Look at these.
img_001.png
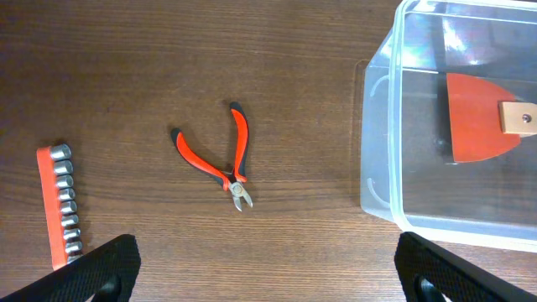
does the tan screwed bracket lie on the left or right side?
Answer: right
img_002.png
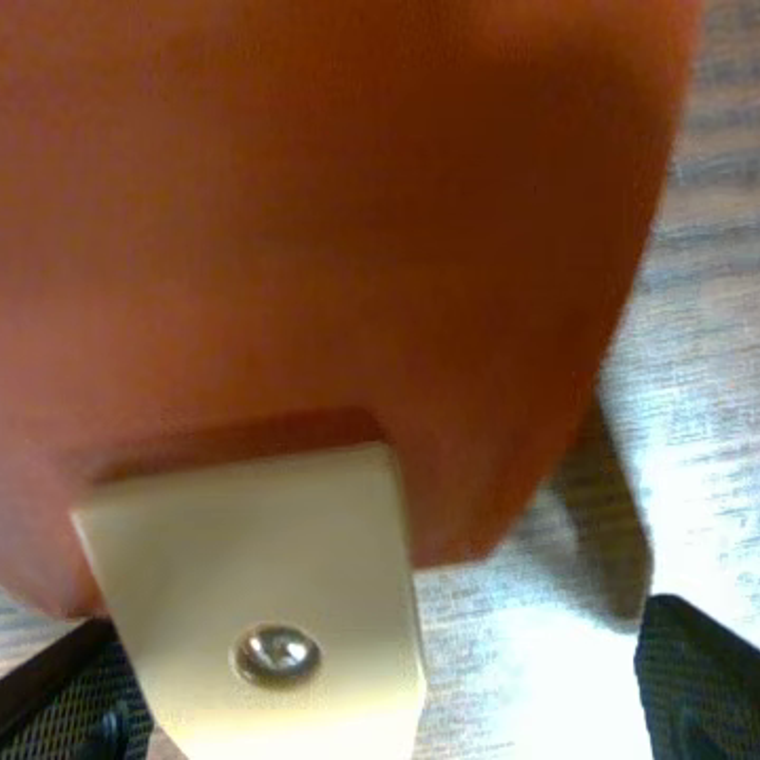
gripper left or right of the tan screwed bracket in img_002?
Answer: right
